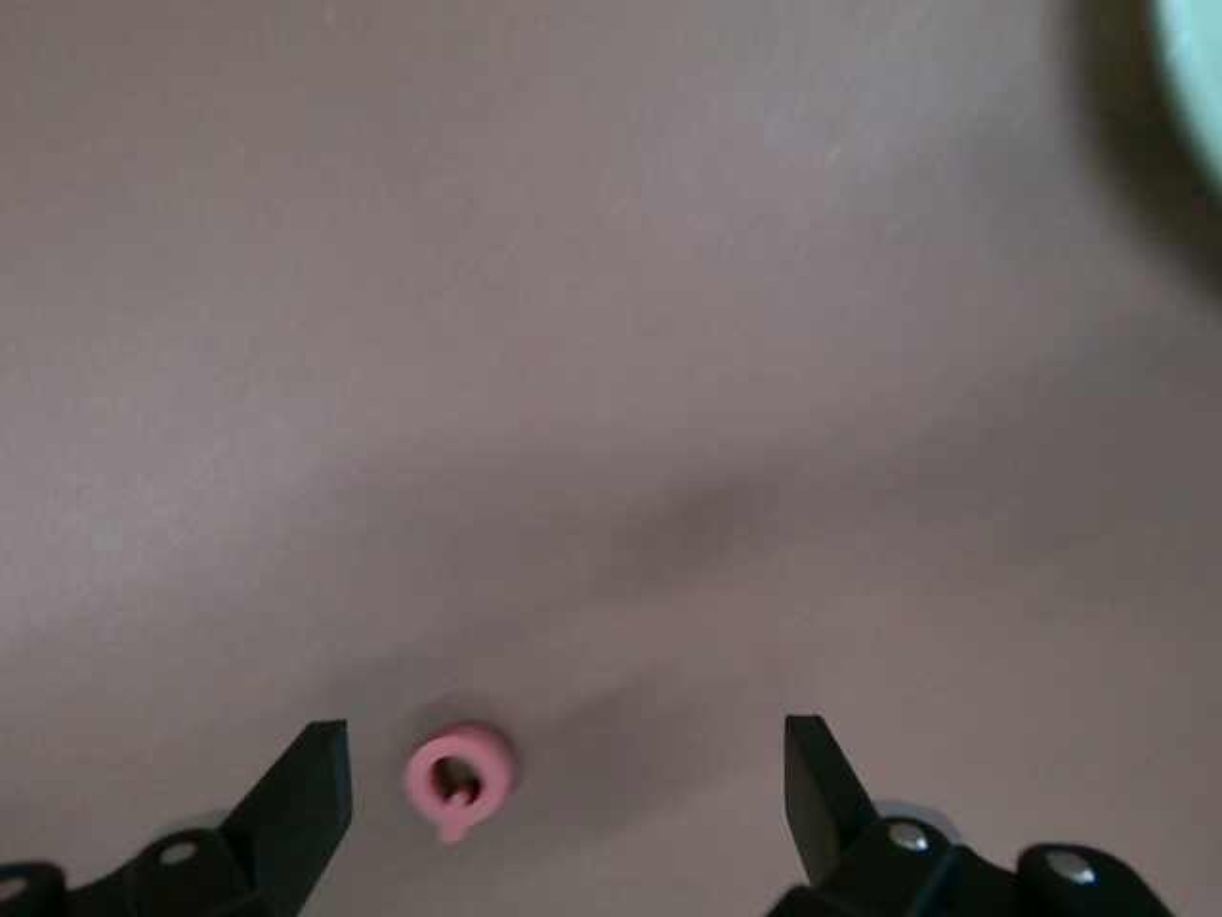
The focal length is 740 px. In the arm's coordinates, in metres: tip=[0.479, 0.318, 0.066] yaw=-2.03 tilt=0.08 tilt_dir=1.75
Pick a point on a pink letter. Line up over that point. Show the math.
Pink letter: at (461, 776)
Where the gripper would land: (592, 614)
Error right in the picture ≈ -0.045 m
Error up in the picture ≈ -0.058 m
Picture right, in the arm's axes = (cos(yaw), sin(yaw)) = (cos(-2.03), sin(-2.03)) = (-0.443, -0.896)
Picture up, in the arm's axes = (-sin(yaw), cos(yaw)) = (0.896, -0.443)
Move = error right × picture right + error up × picture up = -0.045 × (-0.443, -0.896) + (-0.058) × (0.896, -0.443) = (-0.032, 0.066) m
Goal = tip + move = (0.479, 0.318) + (-0.032, 0.066) = (0.447, 0.384) m
Distance to move = √((-0.032)² + 0.066²) = 0.073 m
Lined up before moving (within 0.02 m)? 0.073 ≥ 0.02, so no
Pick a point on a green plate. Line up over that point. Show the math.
Green plate: at (1188, 69)
Where the gripper would land: (592, 614)
Error right in the picture ≈ 0.148 m
Error up in the picture ≈ 0.149 m
Picture right, in the arm's axes = (cos(yaw), sin(yaw)) = (cos(-2.03), sin(-2.03)) = (-0.443, -0.896)
Picture up, in the arm's axes = (-sin(yaw), cos(yaw)) = (0.896, -0.443)
Move = error right × picture right + error up × picture up = 0.148 × (-0.443, -0.896) + 0.149 × (0.896, -0.443) = (0.068, -0.199) m
Goal = tip + move = (0.479, 0.318) + (0.068, -0.199) = (0.547, 0.119) m
Distance to move = √(0.068² + (-0.199)²) = 0.210 m
Lined up before moving (within 0.02 m)? 0.210 ≥ 0.02, so no
